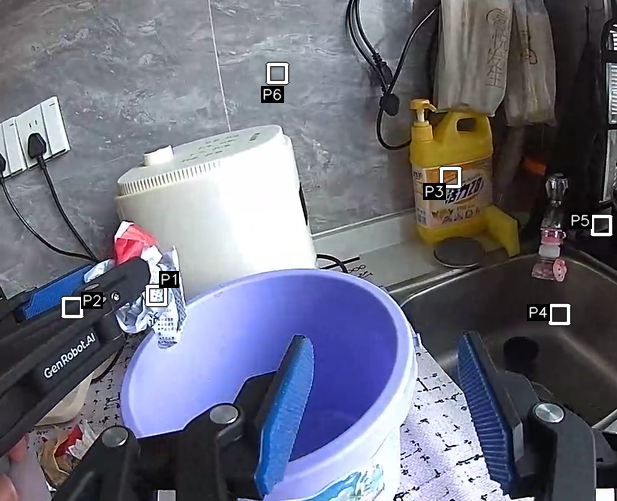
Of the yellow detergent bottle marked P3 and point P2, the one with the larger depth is the yellow detergent bottle marked P3.
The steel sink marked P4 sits 20.7 in from the camera.
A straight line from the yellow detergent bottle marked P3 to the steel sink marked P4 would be 11.6 in long.
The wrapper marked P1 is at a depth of 8.1 in.
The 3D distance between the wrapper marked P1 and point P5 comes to 26.5 in.
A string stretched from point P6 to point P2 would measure 19.8 in.
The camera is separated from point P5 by 20.6 in.
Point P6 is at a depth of 21.0 in.
